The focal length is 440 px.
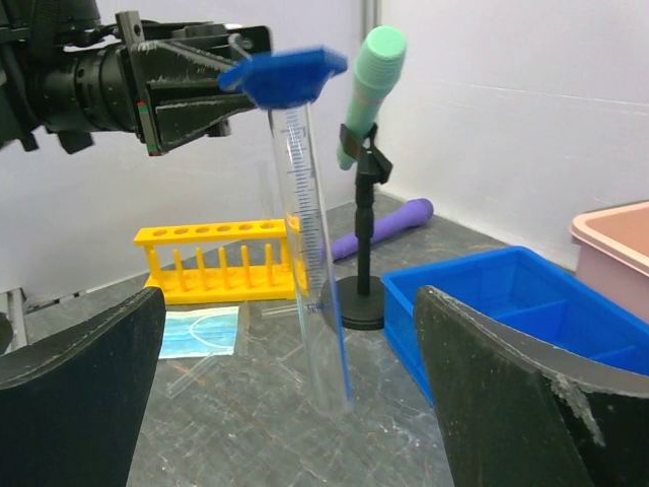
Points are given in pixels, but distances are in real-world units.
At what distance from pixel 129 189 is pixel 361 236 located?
419mm

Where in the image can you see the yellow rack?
(215, 262)

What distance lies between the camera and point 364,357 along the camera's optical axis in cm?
52.1

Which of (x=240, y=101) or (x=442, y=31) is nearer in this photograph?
(x=240, y=101)

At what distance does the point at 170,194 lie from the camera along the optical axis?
2.506 feet

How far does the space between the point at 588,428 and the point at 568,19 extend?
695mm

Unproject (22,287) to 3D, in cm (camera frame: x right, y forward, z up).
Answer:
(-49.1, 67.5, -7.2)

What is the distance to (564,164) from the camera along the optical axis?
0.674 metres

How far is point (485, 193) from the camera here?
0.800 meters

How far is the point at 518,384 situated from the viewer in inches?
3.30

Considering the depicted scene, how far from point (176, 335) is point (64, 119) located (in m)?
0.338

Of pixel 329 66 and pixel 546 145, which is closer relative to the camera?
pixel 329 66

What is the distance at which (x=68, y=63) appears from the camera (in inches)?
10.86

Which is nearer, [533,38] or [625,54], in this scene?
[625,54]

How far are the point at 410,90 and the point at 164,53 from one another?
713 millimetres

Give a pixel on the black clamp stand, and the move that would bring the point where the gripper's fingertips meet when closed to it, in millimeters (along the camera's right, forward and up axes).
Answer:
(362, 254), offset (60, 417, 4)

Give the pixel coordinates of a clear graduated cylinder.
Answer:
(311, 264)

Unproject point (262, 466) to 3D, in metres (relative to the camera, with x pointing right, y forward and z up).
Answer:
(-0.058, 0.398, -0.205)

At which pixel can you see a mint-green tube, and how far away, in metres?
[372, 76], 0.404 metres

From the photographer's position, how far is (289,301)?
0.623 meters

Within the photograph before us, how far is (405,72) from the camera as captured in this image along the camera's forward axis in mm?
856
